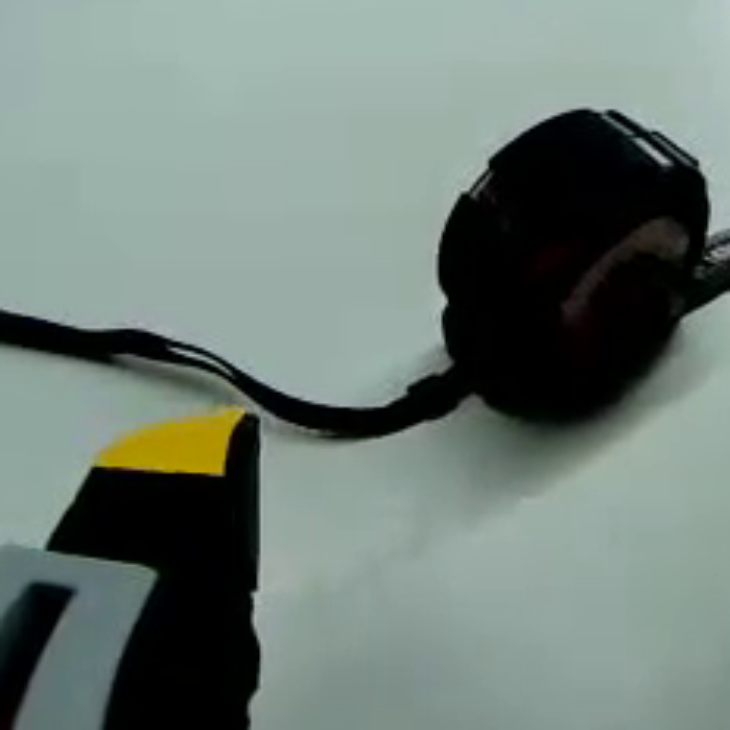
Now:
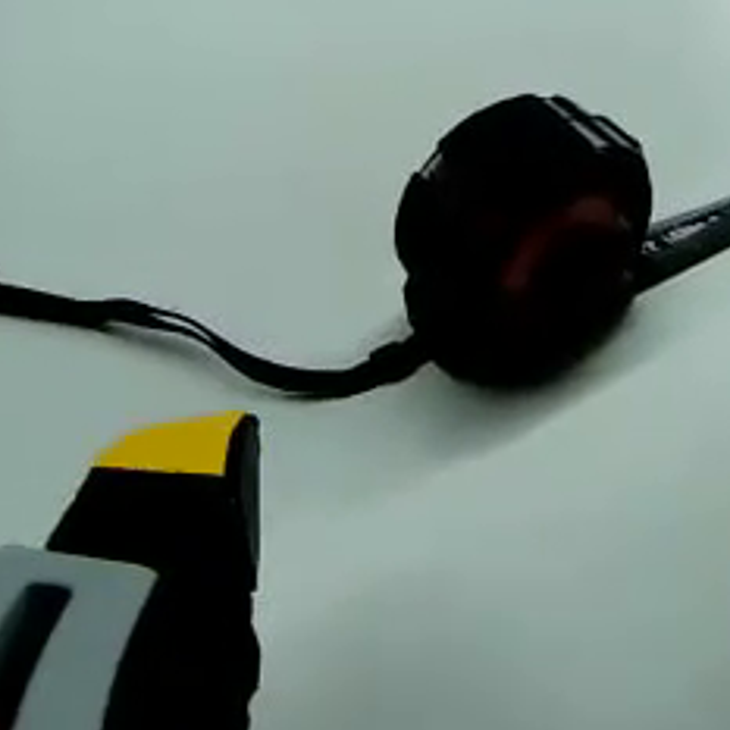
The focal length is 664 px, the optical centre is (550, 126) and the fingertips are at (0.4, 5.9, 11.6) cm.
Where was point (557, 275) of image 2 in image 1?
[611, 300]
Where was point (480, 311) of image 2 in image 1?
[529, 341]
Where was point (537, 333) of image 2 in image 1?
[587, 363]
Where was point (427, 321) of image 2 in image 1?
[468, 351]
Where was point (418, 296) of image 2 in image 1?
[457, 324]
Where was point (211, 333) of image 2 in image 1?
[232, 368]
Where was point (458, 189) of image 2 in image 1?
[512, 210]
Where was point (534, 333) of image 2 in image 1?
[584, 363]
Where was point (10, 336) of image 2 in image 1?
[8, 366]
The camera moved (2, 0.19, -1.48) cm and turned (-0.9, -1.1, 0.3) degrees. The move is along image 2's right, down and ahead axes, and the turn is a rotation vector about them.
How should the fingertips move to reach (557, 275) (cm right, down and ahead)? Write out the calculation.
Same point in image 1: (611, 300)
Lens distortion: small
With the camera's turn undone = (611, 300) rotated by (0.9, 1.1, -0.3) degrees = (624, 289)
Disparity in x = 624 - 557 = 67 px
Pixels from centre = 624 - 550 = 74 px
Depth = (focal length × move right - pixels from centre × move ahead) / disparity = (664 × 2 - 74 × (-1.48)) / 67 = (1328 - (-109.52)) / 67 = 1437.52 / 67 = 21.5 cm
Right of the camera = (x - centre x) × depth / focal length = (557 - 550) × 21.5 / 664 = 0.2 cm
Down from the camera = (y - centre y) × depth / focal length = (275 - 126) × 21.5 / 664 = 4.8 cm
From the fingertips = (right, down, depth) - fingertips = (0.2, 4.8, 21.5) - (0.4, 5.9, 11.6) = (-0.2, -1.1, 9.9) cm
Between the fingers? no
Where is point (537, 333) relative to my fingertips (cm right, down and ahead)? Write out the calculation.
Same point in image 1: (587, 363)
Lens distortion: small
With the camera's turn undone = (587, 363) rotated by (0.9, 1.1, -0.3) degrees = (601, 351)
Disparity in x = 601 - 537 = 64 px
Pixels from centre = 601 - 550 = 51 px
Depth = (focal length × move right - pixels from centre × move ahead) / disparity = (664 × 2 - 51 × (-1.48)) / 64 = (1328 - (-75.48)) / 64 = 1403.48 / 64 = 21.9 cm
Right of the camera ≈ -0.5 cm
Down from the camera ≈ 7.1 cm
From the fingertips = (right, down, depth) - fingertips = (-0.5, 7.1, 21.9) - (0.4, 5.9, 11.6) = (-0.9, 1.2, 10.3) cm
Between the fingers? no
